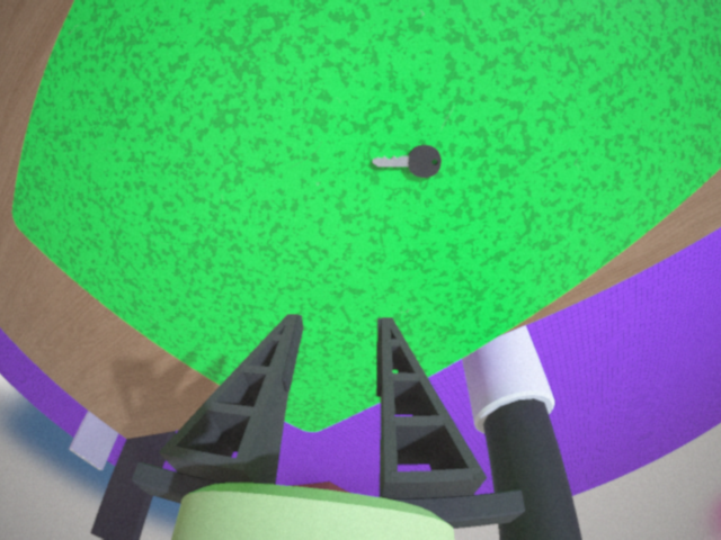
**Question:** What is the distance between the key near (416, 161) and the point at (112, 201), measured point to point?
**Answer:** The distance is about 23 cm.

**Question:** Range to the point at (79, 262)?
**Answer:** Approximately 26 cm.

**Question:** For the log: distance between the point at (79, 262) and the point at (246, 138)?
**Answer:** Roughly 22 cm.

**Question:** Which lies at the greater depth: the point at (65, 268) or the point at (112, 201)?
**Answer:** The point at (65, 268) is the farther one.

